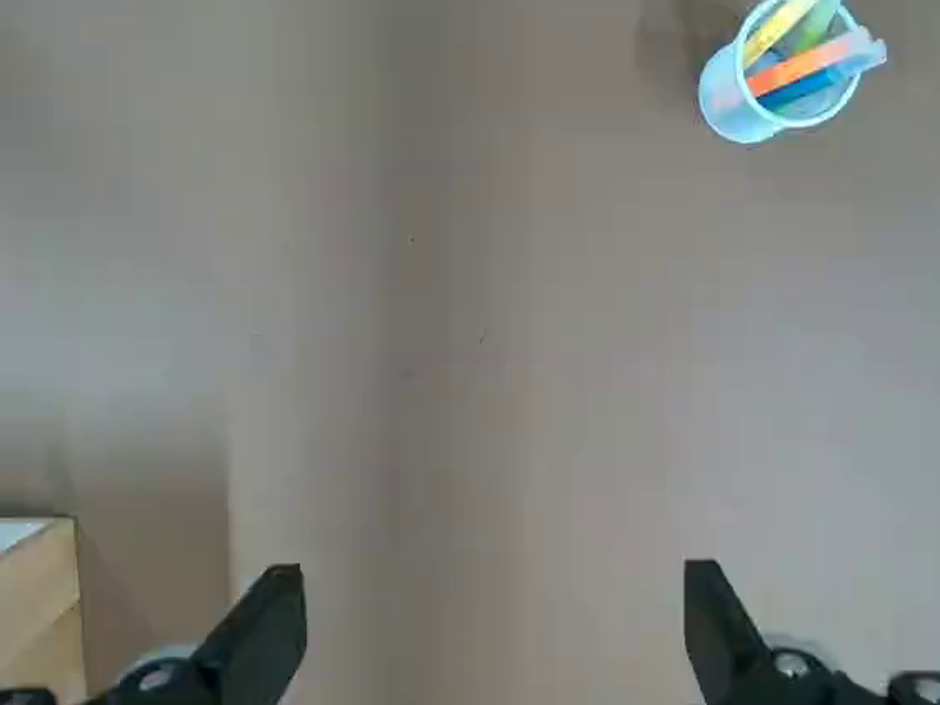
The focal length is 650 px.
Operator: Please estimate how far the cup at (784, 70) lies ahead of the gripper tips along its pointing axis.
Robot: 13.1 in forward.
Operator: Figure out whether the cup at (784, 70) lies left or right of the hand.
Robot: My answer: right.
